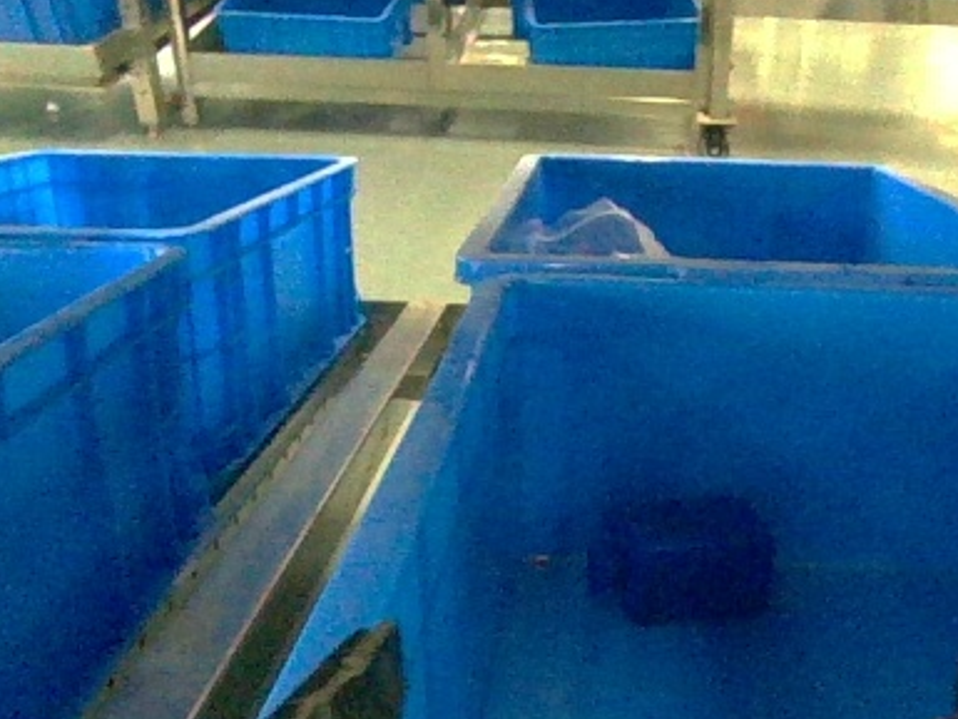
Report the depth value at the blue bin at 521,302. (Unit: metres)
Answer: approx. 0.495 m
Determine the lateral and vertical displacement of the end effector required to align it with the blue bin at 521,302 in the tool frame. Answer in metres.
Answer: left: 0.040 m; down: 0.119 m
